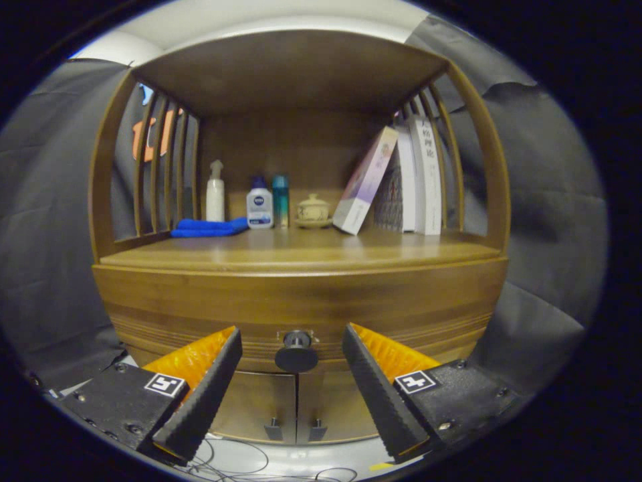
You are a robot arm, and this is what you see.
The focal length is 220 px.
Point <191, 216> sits 452 mm from the camera.
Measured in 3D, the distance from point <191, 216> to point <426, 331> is 535 mm.
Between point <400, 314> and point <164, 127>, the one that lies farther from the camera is point <164, 127>.
